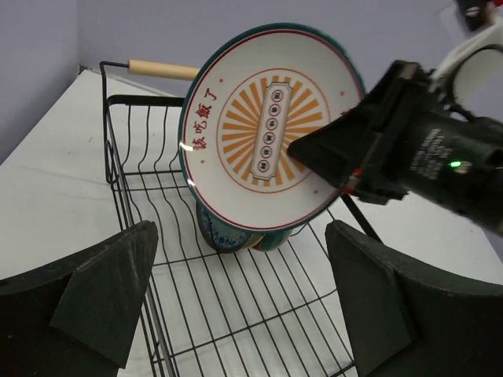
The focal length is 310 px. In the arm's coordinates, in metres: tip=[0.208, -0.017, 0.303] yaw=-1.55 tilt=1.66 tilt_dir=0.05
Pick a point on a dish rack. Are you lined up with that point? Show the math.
Dish rack: at (248, 312)
Going straight down, the gripper lands at: (155, 375)
Offset right in the picture ≈ 0.111 m
Offset up in the picture ≈ 0.090 m
Picture right, in the arm's axes = (cos(yaw), sin(yaw)) = (cos(-1.55), sin(-1.55)) = (0.021, -1.000)
Picture up, in the arm's axes = (-sin(yaw), cos(yaw)) = (1.000, 0.021)
Move = offset right * picture right + offset up * picture up = 0.111 * (0.021, -1.000) + 0.090 * (1.000, 0.021) = (0.092, -0.109) m
Target = tip + move = (0.208, -0.017) + (0.092, -0.109) = (0.300, -0.126) m
Length of the move = sqrt(0.092^2 + (-0.109)^2) = 0.143 m
Lined up (within 0.02 m)? 0.143 >= 0.02, so no
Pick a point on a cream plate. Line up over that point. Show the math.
Cream plate: at (281, 80)
Going straight down, the gripper lands at: (155, 375)
Offset right in the picture ≈ 0.037 m
Offset up in the picture ≈ 0.185 m
Picture right, in the arm's axes = (cos(yaw), sin(yaw)) = (cos(-1.55), sin(-1.55)) = (0.021, -1.000)
Picture up, in the arm's axes = (-sin(yaw), cos(yaw)) = (1.000, 0.021)
Move = offset right * picture right + offset up * picture up = 0.037 * (0.021, -1.000) + 0.185 * (1.000, 0.021) = (0.186, -0.033) m
Target = tip + move = (0.208, -0.017) + (0.186, -0.033) = (0.394, -0.050) m
Length of the move = sqrt(0.186^2 + (-0.033)^2) = 0.189 m
Lined up to begin with (within 0.02 m)? 0.189 >= 0.02, so no
